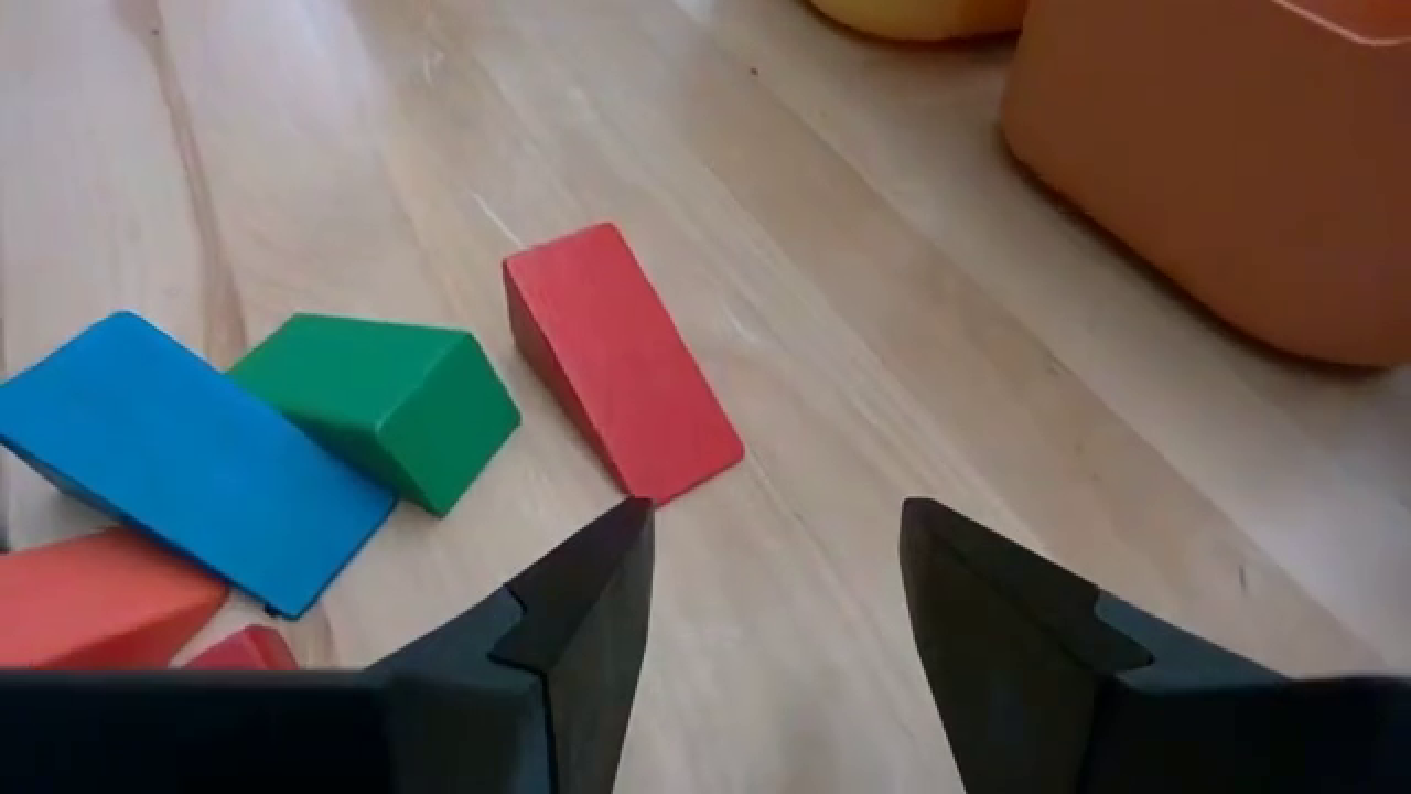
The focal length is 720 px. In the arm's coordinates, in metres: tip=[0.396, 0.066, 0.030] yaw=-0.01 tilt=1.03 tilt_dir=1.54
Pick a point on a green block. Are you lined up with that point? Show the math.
Green block: at (389, 389)
Going straight down, the gripper lands at: (758, 622)
Error right in the image ≈ -0.073 m
Error up in the image ≈ 0.034 m
Image right, in the arm's axes = (cos(yaw), sin(yaw)) = (cos(-0.01), sin(-0.01)) = (1.000, -0.010)
Image up, in the arm's axes = (-sin(yaw), cos(yaw)) = (0.010, 1.000)
Move = error right × image right + error up × image up = -0.073 × (1.000, -0.010) + 0.034 × (0.010, 1.000) = (-0.073, 0.035) m
Goal = tip + move = (0.396, 0.066) + (-0.073, 0.035) = (0.323, 0.101) m
Distance to move = √((-0.073)² + 0.035²) = 0.081 m
Lined up (within 0.02 m)? 0.081 ≥ 0.02, so no
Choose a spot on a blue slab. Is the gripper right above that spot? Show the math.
Blue slab: at (128, 422)
Going straight down, the gripper lands at: (758, 622)
Error right in the image ≈ -0.116 m
Error up in the image ≈ 0.024 m
Image right, in the arm's axes = (cos(yaw), sin(yaw)) = (cos(-0.01), sin(-0.01)) = (1.000, -0.010)
Image up, in the arm's axes = (-sin(yaw), cos(yaw)) = (0.010, 1.000)
Move = error right × image right + error up × image up = -0.116 × (1.000, -0.010) + 0.024 × (0.010, 1.000) = (-0.116, 0.025) m
Goal = tip + move = (0.396, 0.066) + (-0.116, 0.025) = (0.280, 0.091) m
Distance to move = √((-0.116)² + 0.025²) = 0.119 m
Lined up (within 0.02 m)? 0.119 ≥ 0.02, so no
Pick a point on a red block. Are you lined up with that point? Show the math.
Red block: at (600, 342)
Going straight down, the gripper lands at: (758, 622)
Error right in the image ≈ -0.035 m
Error up in the image ≈ 0.056 m
Image right, in the arm's axes = (cos(yaw), sin(yaw)) = (cos(-0.01), sin(-0.01)) = (1.000, -0.010)
Image up, in the arm's axes = (-sin(yaw), cos(yaw)) = (0.010, 1.000)
Move = error right × image right + error up × image up = -0.035 × (1.000, -0.010) + 0.056 × (0.010, 1.000) = (-0.034, 0.056) m
Goal = tip + move = (0.396, 0.066) + (-0.034, 0.056) = (0.362, 0.122) m
Distance to move = √((-0.034)² + 0.056²) = 0.066 m
Lined up (within 0.02 m)? 0.066 ≥ 0.02, so no
